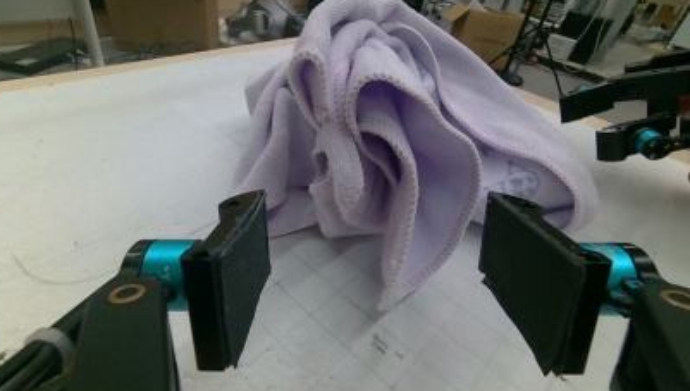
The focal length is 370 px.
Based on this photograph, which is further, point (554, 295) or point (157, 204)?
point (157, 204)

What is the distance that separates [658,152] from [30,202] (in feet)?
1.210

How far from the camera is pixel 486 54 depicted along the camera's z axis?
2597 mm

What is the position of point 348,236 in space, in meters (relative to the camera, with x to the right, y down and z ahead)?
(0.002, 0.024, 0.214)

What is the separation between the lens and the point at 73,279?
6.48 inches

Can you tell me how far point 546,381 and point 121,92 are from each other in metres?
0.361

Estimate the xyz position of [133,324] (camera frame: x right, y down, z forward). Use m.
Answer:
(-0.031, 0.019, 0.053)

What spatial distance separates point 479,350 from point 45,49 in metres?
2.383

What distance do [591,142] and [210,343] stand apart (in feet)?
1.399

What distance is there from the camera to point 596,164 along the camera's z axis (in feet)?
1.117

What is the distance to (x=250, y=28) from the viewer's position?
2334 mm

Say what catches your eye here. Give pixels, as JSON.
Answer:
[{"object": "towel", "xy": [405, 140]}]

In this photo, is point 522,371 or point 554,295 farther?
point 522,371

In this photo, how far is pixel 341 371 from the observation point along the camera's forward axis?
5.90 inches

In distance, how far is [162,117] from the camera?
0.954ft

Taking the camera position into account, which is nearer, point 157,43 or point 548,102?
point 548,102

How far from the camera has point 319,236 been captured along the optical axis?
0.689 ft

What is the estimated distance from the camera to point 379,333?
167 mm
